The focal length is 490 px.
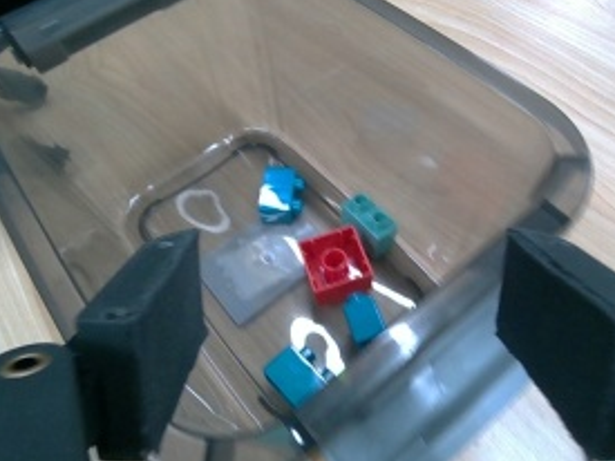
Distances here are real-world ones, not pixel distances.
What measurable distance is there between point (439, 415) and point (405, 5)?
0.367 metres

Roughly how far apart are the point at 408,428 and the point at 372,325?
114 millimetres

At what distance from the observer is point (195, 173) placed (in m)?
0.329

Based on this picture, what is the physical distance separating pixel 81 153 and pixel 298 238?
5.36 inches

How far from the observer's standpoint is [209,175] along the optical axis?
327 mm

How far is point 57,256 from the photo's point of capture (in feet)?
0.487

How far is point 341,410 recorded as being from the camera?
0.118m

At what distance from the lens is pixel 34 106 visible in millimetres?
250

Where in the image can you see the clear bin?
[7, 166]

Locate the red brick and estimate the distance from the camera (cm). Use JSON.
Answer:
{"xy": [338, 265], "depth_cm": 26.4}

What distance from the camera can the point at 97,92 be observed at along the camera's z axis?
0.884 feet

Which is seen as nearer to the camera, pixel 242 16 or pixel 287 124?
pixel 242 16

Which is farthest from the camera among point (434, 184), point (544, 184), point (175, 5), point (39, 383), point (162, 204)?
point (162, 204)

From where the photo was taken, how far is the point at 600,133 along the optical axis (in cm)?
31.3

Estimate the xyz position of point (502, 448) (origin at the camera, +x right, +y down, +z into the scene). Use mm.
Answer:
(90, 101, 222)

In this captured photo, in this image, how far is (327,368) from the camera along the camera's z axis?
0.250 metres

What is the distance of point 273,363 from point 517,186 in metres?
0.137

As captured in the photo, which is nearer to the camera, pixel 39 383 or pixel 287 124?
pixel 39 383

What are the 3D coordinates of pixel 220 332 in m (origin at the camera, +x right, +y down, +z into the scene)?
(-0.048, 0.056, 0.267)
